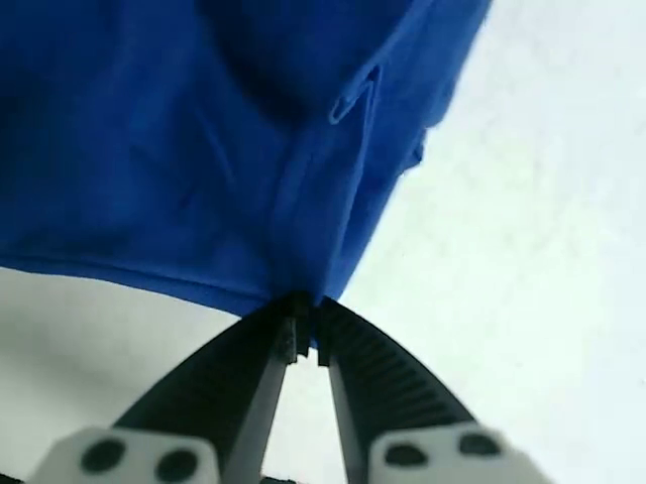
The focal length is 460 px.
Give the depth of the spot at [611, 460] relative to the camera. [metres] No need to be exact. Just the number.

0.22

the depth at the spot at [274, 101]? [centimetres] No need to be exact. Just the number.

14

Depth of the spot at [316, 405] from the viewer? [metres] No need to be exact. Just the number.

0.21

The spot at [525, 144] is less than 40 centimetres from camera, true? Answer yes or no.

yes

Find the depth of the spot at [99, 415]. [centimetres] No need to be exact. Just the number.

22

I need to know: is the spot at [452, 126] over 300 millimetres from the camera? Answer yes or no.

no

